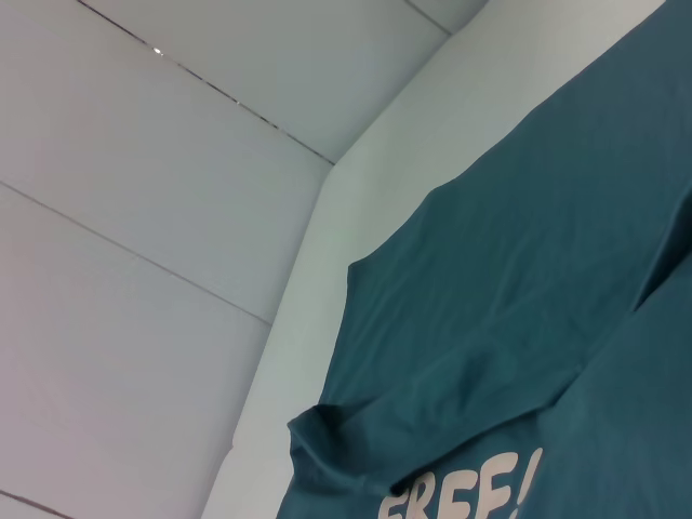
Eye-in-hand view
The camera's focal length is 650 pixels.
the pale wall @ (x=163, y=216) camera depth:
109 centimeters.
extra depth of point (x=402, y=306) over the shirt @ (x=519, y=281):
16 centimeters.
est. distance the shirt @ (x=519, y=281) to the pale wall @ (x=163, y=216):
74 centimeters.
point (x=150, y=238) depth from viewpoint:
106 centimeters.
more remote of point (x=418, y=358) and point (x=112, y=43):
Point (x=112, y=43).
